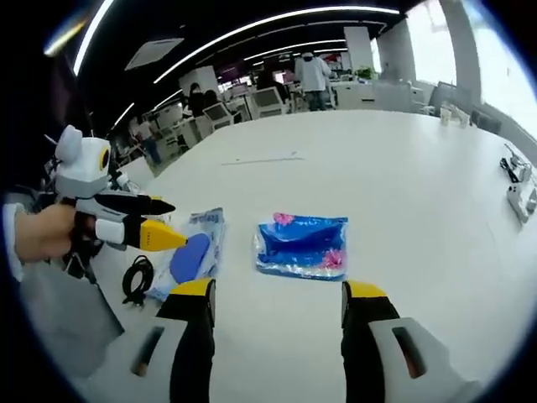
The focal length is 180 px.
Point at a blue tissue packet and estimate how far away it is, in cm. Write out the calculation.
Location: (302, 245)
Endpoints: (255, 243), (346, 250)
Apparent size = √((346 − 255)² + (250 − 243)²) = 91 px
True size ≈ 13.3 cm
Depth = focal length × true size / apparent size = 180 × 13.3 / 91 = 26.3 cm
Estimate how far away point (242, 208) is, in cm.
37.9
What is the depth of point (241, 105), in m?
3.229
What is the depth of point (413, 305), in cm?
14.5
